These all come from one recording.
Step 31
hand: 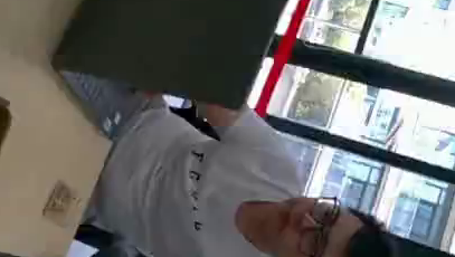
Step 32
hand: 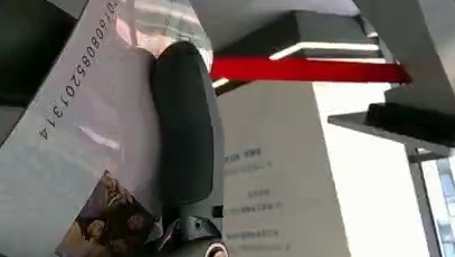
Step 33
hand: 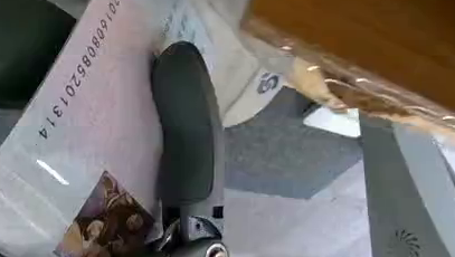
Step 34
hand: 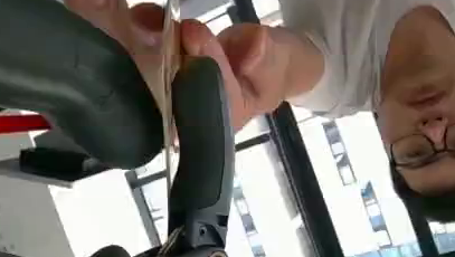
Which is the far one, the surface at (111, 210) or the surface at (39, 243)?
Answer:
The surface at (111, 210), I'd say.
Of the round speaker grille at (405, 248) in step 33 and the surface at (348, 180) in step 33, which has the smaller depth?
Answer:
It looks like the round speaker grille at (405, 248) in step 33 is nearer.
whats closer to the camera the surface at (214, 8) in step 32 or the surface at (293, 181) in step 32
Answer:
I'd say the surface at (214, 8) in step 32.
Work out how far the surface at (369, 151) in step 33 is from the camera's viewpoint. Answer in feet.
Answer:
4.5 feet from the camera.
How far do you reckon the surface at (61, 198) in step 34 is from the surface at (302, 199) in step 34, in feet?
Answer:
Somewhere around 5.7 feet.
